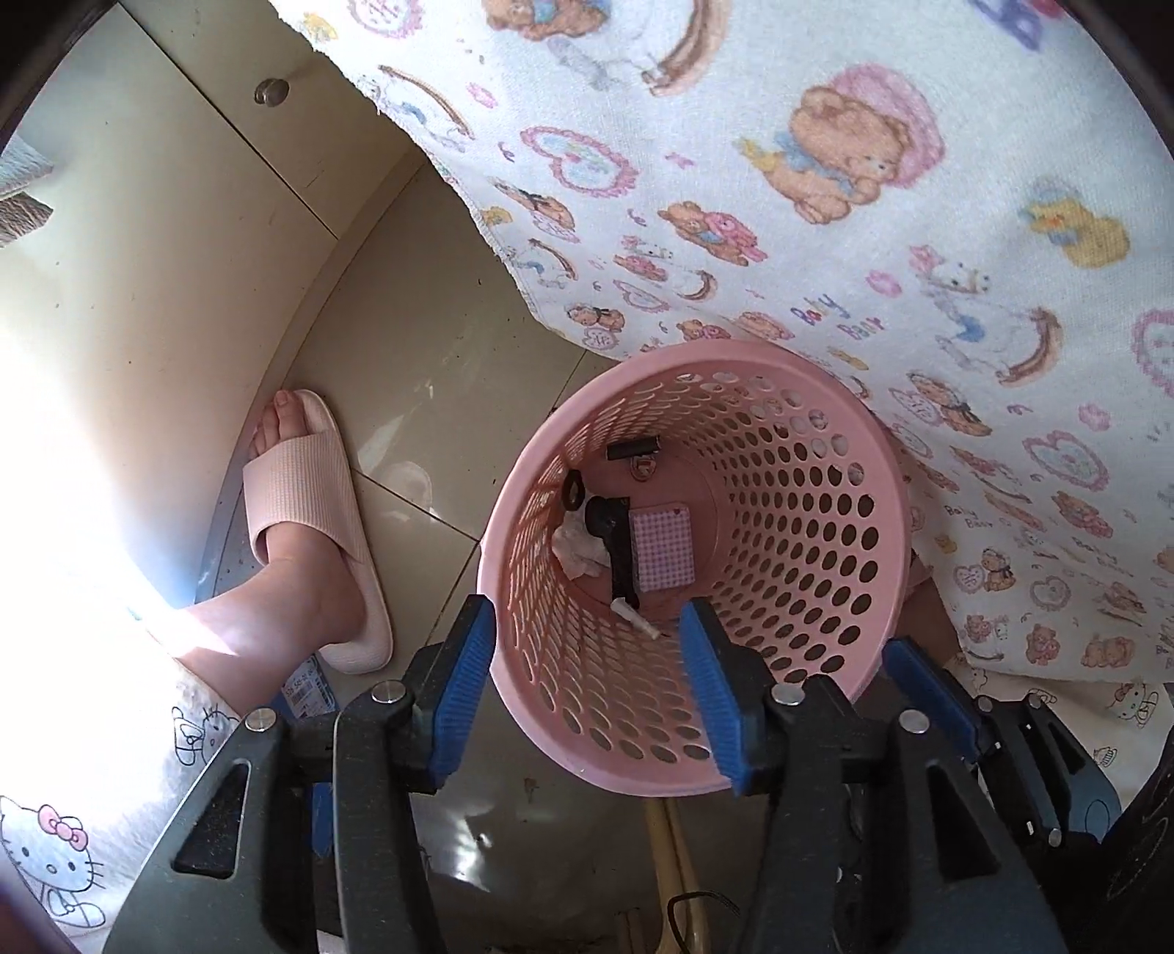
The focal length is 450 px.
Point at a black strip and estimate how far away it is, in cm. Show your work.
Pixel: (632, 448)
Edges: (606, 451), (659, 445)
Apparent span = √((659 − 606)² + (451 − 445)²) = 53 px
Actual span ≈ 4.7 cm
Depth = focal length × actual span / apparent span = 450 × 4.7 / 53 = 39.9 cm
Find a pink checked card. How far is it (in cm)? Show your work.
Pixel: (662, 547)
Edges: (658, 507), (668, 588)
Apparent span = √((668 − 658)² + (588 − 507)²) = 82 px
Actual span ≈ 7.6 cm
Depth = focal length × actual span / apparent span = 450 × 7.6 / 82 = 41.7 cm
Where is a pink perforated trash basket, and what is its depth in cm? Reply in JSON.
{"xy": [830, 544], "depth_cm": 27.8}
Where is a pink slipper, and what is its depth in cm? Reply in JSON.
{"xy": [300, 484], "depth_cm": 32.3}
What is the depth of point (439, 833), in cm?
42.9
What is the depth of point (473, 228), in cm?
36.8
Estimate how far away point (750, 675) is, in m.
0.08
